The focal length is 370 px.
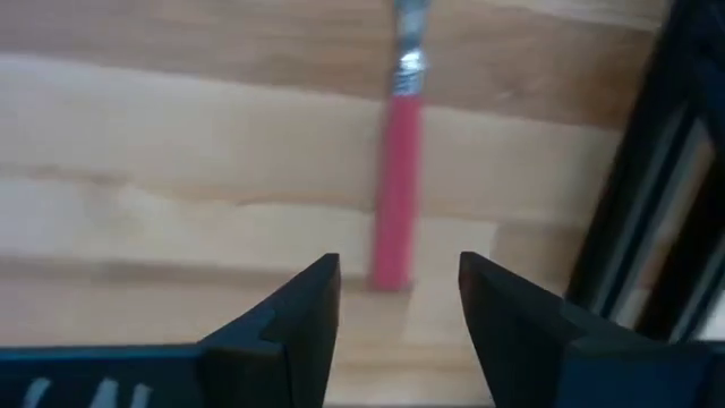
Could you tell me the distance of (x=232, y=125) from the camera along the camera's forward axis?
0.160 meters

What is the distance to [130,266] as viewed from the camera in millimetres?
180

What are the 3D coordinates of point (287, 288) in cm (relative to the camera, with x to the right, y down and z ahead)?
(-1.8, 1.8, 8.0)

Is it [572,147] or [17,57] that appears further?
[572,147]

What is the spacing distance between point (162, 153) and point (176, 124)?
0.015 m

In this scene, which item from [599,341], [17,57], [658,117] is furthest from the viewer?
[658,117]

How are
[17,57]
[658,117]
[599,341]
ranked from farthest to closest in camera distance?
[658,117] > [17,57] > [599,341]

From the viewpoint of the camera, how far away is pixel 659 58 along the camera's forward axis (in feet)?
0.537

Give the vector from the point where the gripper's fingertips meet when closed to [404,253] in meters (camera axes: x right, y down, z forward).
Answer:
(0.008, 0.007, 0.082)

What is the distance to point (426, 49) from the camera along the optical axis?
157 mm

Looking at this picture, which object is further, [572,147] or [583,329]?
[572,147]

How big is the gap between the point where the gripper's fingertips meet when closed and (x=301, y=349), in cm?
4.9

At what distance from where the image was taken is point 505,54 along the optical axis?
0.530ft

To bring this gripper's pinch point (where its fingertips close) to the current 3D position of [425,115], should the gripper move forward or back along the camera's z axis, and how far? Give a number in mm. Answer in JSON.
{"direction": "forward", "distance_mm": 58}

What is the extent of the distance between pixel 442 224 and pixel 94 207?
166 millimetres

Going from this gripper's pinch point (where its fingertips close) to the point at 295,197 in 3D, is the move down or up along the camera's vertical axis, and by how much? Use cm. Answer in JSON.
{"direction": "up", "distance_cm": 2.2}

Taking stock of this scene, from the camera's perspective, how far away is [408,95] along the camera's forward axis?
162 mm

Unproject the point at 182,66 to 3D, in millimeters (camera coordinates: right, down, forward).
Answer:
(-76, -57, 150)

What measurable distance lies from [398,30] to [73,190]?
160mm

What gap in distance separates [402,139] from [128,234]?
137mm

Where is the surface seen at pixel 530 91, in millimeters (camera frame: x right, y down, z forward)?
(75, -52, 169)

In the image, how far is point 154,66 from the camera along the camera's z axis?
149 mm

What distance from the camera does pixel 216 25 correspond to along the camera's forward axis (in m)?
0.146

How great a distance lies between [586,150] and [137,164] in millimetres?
212

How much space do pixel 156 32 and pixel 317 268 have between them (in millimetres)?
122

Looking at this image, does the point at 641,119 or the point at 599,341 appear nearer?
the point at 599,341

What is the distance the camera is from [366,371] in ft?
0.724
